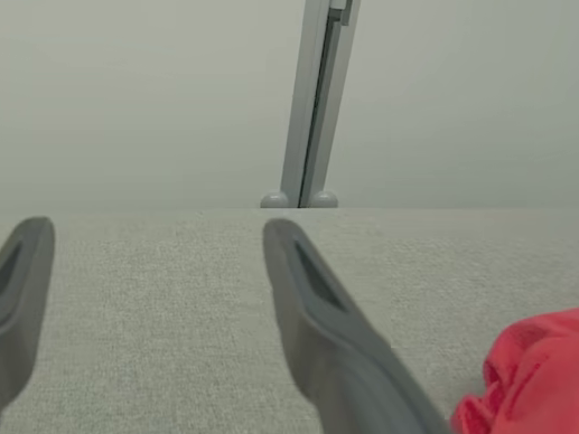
In this picture, how far from the camera is the point at x=193, y=392 (inches)?
Answer:
Close to 10.2 inches.
Estimate depth: the point at x=572, y=354. In inches, please.
Answer:
About 8.8 inches from the camera.
Which one is more in the foreground, the point at x=296, y=130 or the point at x=159, y=38?
Answer:
The point at x=159, y=38 is closer to the camera.
The point at x=293, y=26 is how far from the camera (inches)?
Answer:
That's 26.4 inches.
Using depth, how far is the point at x=296, y=130 from the point at x=223, y=140 (inches)?
Answer:
Close to 3.9 inches.
Which one is closer to the lens, the point at x=392, y=205 or the point at x=223, y=140, in this image?
Answer:
Should be the point at x=223, y=140.
Determine the distance from the point at x=159, y=38 to the point at x=193, y=392. In inches, please.
Answer:
About 19.2 inches.
